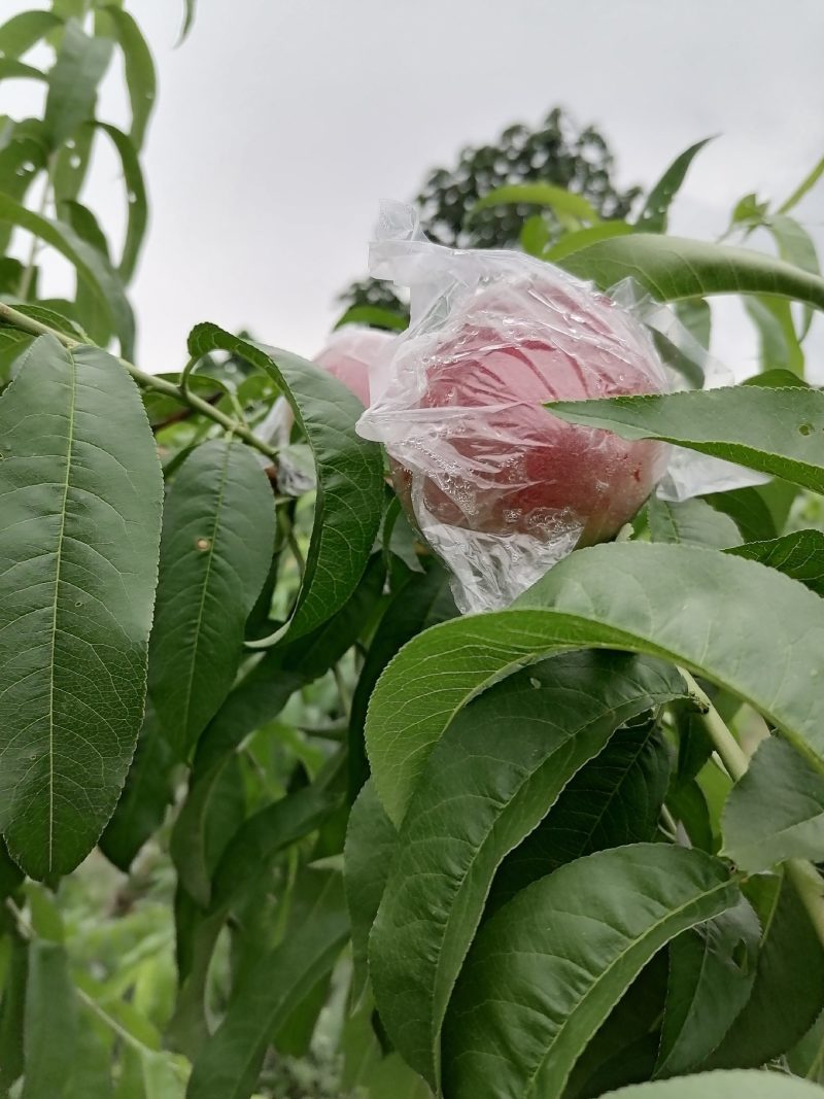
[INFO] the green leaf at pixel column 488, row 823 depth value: 12.8 inches
